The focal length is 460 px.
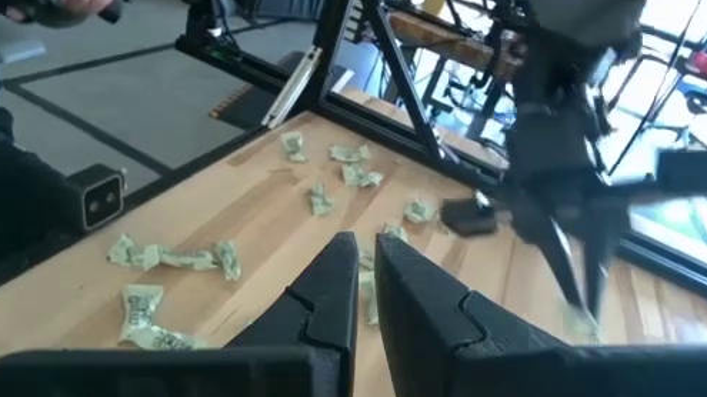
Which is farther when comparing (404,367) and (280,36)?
(280,36)

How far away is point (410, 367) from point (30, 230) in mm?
439

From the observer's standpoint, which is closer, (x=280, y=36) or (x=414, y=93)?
(x=414, y=93)

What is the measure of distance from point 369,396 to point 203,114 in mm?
2177

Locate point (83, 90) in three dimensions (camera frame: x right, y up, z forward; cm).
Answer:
(-131.2, 52.3, 216.5)

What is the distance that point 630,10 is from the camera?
0.291 meters

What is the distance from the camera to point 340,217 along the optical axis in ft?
1.821

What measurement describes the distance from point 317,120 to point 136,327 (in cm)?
47.3

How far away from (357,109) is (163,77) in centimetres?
210.8

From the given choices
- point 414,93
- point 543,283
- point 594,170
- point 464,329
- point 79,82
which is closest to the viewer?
point 464,329

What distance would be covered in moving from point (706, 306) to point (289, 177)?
0.583 m

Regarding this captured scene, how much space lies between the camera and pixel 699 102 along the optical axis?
12.329 feet

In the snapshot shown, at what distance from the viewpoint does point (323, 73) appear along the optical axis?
0.728m

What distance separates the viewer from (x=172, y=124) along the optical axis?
2153 mm

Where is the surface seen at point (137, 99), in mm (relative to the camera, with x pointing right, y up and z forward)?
(-1076, 495, 2244)

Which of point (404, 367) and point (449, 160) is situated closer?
point (404, 367)

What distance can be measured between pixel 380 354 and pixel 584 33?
29.2 centimetres

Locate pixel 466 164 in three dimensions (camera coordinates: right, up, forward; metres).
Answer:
(0.171, 0.052, 0.718)

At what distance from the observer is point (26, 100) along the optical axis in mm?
1949

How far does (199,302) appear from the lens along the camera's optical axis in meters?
0.391

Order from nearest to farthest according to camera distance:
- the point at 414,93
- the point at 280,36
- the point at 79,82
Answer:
the point at 414,93
the point at 79,82
the point at 280,36

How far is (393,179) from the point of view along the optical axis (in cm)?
67.0

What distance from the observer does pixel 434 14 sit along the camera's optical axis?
5.744 ft
